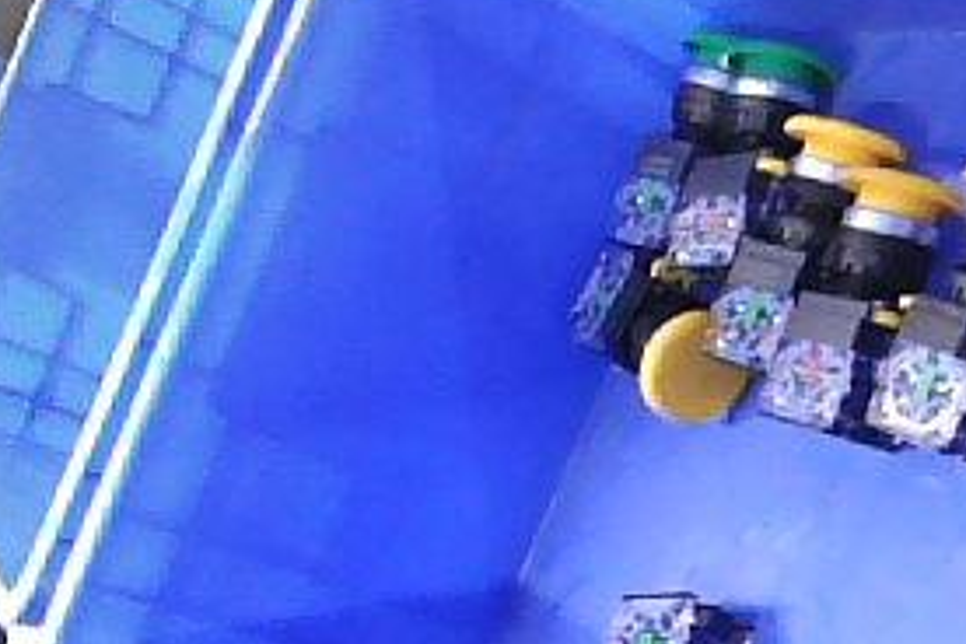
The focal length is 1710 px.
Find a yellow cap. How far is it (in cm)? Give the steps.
Location: (687, 386)
Edges: (659, 331), (716, 419)
Size in pixels = √((716 - 659)² + (419 - 331)²) = 105 px
True size ≈ 3.8 cm
Depth = focal length × true size / size in pixels = 1710 × 3.8 / 105 = 61.9 cm
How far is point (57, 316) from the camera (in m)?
1.084
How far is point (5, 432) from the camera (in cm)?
107.5
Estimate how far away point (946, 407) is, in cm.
47.3
